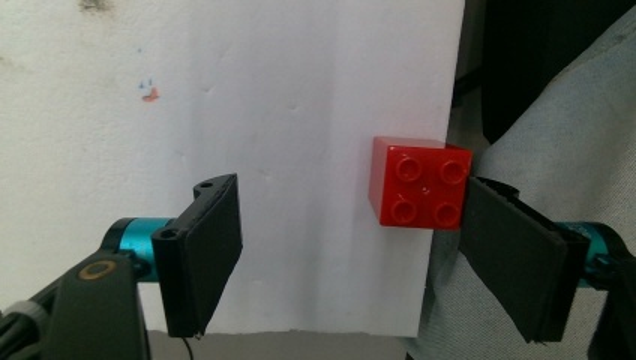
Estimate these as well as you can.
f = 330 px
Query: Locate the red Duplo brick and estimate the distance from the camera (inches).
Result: (x=420, y=180), 5 inches
